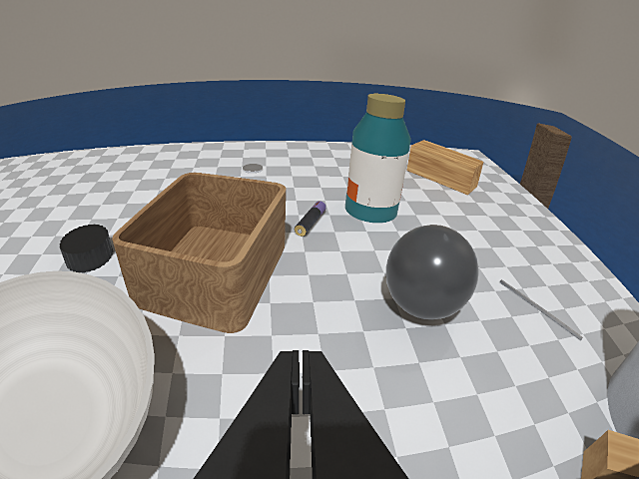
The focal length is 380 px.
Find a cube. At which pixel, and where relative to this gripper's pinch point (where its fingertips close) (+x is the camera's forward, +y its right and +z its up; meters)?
(612,457), offset (0.002, 0.144, -0.061)

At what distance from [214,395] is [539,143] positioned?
166.7 cm

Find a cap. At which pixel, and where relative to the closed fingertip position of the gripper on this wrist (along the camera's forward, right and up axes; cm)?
[86,247], offset (11.4, -15.8, 3.4)

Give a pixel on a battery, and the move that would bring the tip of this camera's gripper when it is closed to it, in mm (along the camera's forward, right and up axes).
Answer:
[310,219], offset (180, -2, 56)

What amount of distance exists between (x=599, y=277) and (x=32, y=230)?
0.511 meters

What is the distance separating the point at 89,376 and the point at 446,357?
0.196 meters

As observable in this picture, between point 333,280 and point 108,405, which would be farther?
point 333,280

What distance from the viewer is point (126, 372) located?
0.157 m

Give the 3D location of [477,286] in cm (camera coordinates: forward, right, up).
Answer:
(25.5, 11.5, -3.4)

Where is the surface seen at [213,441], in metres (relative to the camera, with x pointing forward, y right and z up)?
(0.149, -0.047, -0.092)

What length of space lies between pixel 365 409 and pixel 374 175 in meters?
0.183

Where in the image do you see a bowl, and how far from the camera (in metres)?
[28,383], 0.148 metres

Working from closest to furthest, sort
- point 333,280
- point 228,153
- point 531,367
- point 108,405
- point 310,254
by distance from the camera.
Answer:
point 108,405 → point 531,367 → point 333,280 → point 310,254 → point 228,153

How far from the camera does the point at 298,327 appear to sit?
0.214 meters

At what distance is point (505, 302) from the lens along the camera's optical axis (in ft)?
0.794

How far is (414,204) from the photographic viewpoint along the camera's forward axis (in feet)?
1.159

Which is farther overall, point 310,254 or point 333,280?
point 310,254

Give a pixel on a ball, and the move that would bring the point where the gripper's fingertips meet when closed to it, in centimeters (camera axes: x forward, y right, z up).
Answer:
(431, 271), offset (7.6, 6.5, 2.3)

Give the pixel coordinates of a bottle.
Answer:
(378, 161)

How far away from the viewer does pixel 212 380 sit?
6.97 inches

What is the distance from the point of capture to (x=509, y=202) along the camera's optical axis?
37.9cm

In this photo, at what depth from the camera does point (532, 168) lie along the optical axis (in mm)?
1470

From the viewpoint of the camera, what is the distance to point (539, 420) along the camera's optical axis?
163mm
